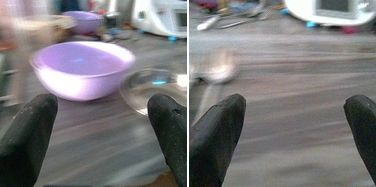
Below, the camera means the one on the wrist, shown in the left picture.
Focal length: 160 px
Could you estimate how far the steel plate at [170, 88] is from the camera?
26.8 centimeters.

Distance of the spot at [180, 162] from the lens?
6.7 centimeters.

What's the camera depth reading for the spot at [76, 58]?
29.4 centimeters.

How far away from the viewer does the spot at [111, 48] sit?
28.0 centimeters.

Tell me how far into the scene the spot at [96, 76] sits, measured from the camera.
19.1 centimeters.

